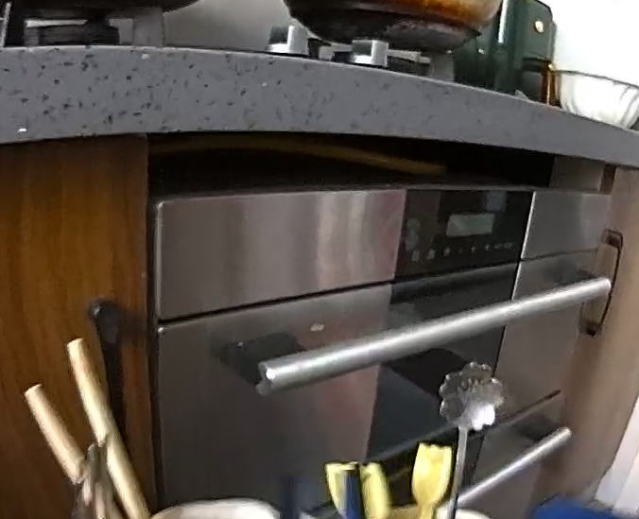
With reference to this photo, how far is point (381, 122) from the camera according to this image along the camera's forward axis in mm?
370

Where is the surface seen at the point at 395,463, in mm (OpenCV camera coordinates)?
(77, 203, 555)

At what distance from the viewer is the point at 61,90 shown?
0.24 metres

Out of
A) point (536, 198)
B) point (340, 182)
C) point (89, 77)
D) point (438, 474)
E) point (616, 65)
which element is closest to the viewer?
point (438, 474)

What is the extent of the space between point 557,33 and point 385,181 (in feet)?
3.11

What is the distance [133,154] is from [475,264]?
0.34 m

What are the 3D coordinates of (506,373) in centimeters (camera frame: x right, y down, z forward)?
(21.7, 12.9, 64.2)

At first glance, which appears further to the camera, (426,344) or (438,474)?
(426,344)

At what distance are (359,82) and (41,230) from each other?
20.4 cm

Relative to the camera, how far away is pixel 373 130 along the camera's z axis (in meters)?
0.37

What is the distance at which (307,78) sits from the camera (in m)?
0.33

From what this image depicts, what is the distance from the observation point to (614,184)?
693 millimetres

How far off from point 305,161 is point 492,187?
183 millimetres

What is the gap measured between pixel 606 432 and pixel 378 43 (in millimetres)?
872

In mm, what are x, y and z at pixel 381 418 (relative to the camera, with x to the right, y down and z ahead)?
(57, 144, 515)

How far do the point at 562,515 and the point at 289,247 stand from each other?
10.01 inches

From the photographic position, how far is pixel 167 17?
2.770 feet

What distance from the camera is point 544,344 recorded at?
27.12 inches

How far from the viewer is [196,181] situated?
358 mm

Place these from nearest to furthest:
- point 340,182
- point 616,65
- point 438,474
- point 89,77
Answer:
point 438,474
point 89,77
point 340,182
point 616,65

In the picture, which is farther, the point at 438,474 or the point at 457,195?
the point at 457,195

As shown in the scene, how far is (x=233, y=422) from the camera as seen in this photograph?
1.318 ft

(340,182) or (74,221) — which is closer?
(74,221)
